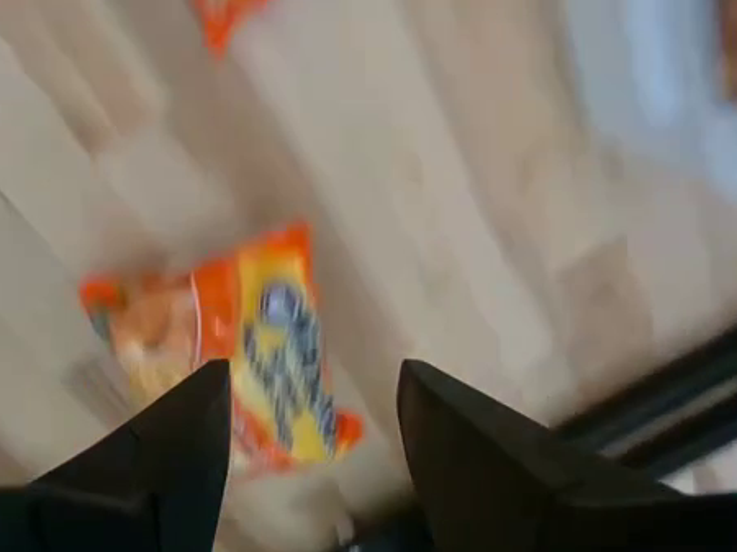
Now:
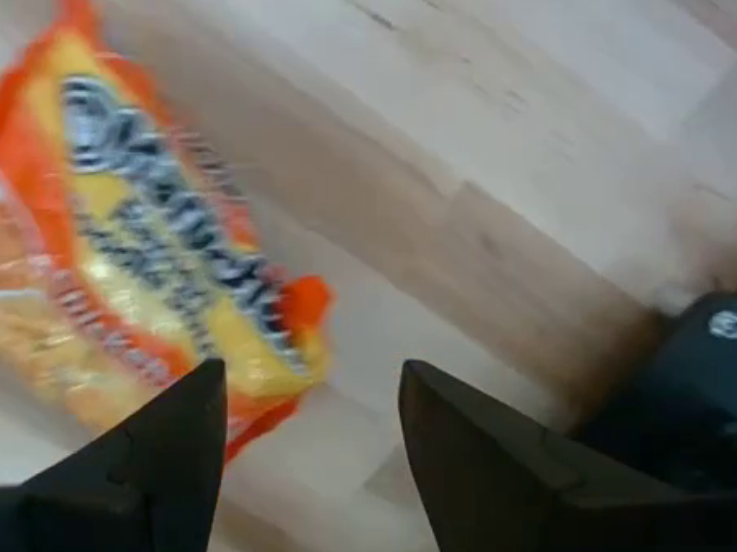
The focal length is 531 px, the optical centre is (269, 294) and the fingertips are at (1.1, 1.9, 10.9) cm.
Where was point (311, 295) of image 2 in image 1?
[352, 427]
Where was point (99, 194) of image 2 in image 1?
[266, 336]
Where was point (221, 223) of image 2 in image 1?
[321, 375]
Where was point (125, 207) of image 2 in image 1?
[278, 349]
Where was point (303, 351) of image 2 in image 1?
[336, 451]
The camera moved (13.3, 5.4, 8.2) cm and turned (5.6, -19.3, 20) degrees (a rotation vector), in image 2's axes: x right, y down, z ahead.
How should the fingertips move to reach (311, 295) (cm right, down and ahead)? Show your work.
Match in image 1: (352, 427)
Lens distortion: small
With the camera's turn undone = (352, 427) rotated by (-5.6, 19.3, -20) degrees = (616, 428)
Disparity in x = 616 - 311 = 305 px
Pixels from centre = 616 - 269 = 347 px
Depth = (focal length * move right - pixels from centre * move ahead) / disparity = (531 * 13.3 - 347 * 8.2) / 305 = (7062.3 - 2845.4) / 305 = 4216.9 / 305 = 13.8 cm
Right of the camera = (x - centre x) * depth / focal length = (311 - 269) * 13.8 / 531 = 1.1 cm
Down from the camera = (y - centre y) * depth / focal length = (295 - 294) * 13.8 / 531 = 0.0 cm
Offset = (right, down, depth) - fingertips = (1.1, 0.0, 13.8) - (1.1, 1.9, 10.9) = (0.0, -1.9, 2.9) cm
Between the fingers? no
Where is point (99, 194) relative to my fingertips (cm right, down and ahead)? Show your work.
Match in image 1: (266, 336)
Lens distortion: small
With the camera's turn undone = (266, 336) rotated by (-5.6, 19.3, -20) degrees = (475, 358)
Disparity in x = 475 - 99 = 376 px
Pixels from centre = 475 - 269 = 206 px
Depth = (focal length * move right - pixels from centre * move ahead) / disparity = (531 * 13.3 - 206 * 8.2) / 376 = (7062.3 - 1689.2) / 376 = 5373.1 / 376 = 14.3 cm
Right of the camera = (x - centre x) * depth / focal length = (99 - 269) * 14.3 / 531 = -4.6 cm
Down from the camera = (y - centre y) * depth / focal length = (194 - 294) * 14.3 / 531 = -2.7 cm
Offset = (right, down, depth) - fingertips = (-4.6, -2.7, 14.3) - (1.1, 1.9, 10.9) = (-5.7, -4.6, 3.4) cm
Between the fingers? no
